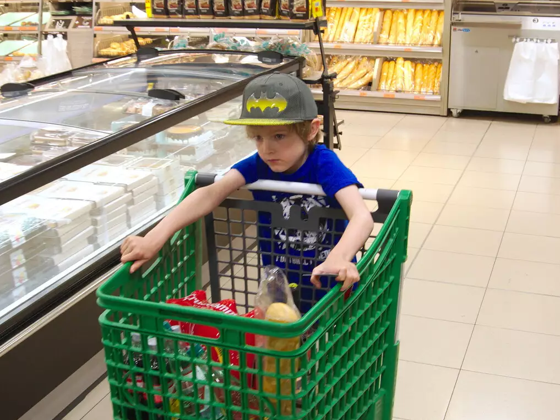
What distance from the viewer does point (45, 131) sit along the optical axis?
2.71m

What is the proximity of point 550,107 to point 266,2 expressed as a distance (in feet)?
11.3

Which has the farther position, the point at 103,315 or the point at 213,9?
the point at 213,9

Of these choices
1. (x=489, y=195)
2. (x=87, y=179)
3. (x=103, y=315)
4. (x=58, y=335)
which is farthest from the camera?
(x=489, y=195)

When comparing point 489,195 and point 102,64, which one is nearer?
point 102,64

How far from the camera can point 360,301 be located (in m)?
1.41

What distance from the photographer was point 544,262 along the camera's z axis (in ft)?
11.9

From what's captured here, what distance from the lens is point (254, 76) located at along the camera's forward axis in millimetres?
3507

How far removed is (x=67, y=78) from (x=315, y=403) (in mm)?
2756

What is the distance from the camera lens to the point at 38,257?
2526mm

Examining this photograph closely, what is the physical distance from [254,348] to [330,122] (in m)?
3.19

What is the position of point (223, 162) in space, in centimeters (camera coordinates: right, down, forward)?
(-30, -25, 371)

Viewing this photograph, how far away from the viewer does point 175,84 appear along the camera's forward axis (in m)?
3.40

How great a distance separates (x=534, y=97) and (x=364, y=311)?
5491mm

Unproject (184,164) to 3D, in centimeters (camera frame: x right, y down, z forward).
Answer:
(-47, -22, 347)

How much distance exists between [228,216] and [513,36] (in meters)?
5.47

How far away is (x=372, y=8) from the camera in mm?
7155

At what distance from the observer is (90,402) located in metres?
2.59

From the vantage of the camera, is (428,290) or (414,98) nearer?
(428,290)

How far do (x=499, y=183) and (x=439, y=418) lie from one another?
2.81 metres

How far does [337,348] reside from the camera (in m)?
1.36

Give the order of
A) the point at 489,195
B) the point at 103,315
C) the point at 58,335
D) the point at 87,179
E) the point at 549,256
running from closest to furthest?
the point at 103,315 → the point at 58,335 → the point at 87,179 → the point at 549,256 → the point at 489,195

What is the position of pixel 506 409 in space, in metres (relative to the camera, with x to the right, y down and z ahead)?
(0.80, 0.71, 2.48)
